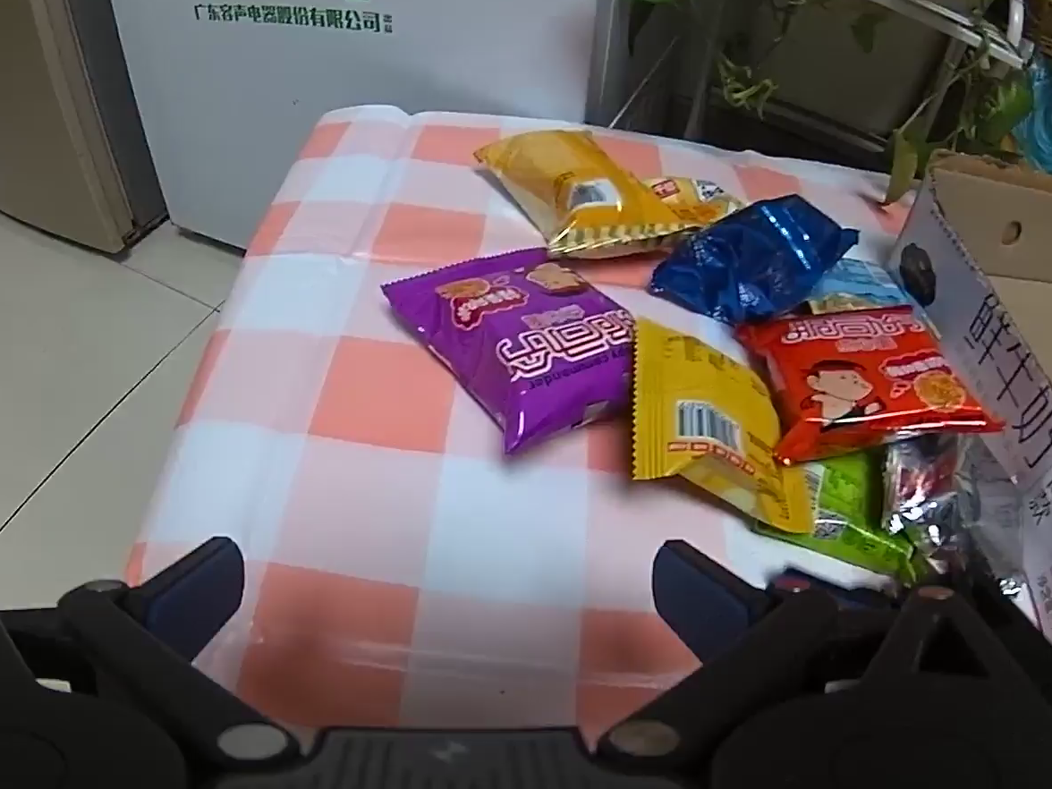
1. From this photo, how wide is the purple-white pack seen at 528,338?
7.4 cm
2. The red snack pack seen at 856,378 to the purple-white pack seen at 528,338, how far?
13.0 cm
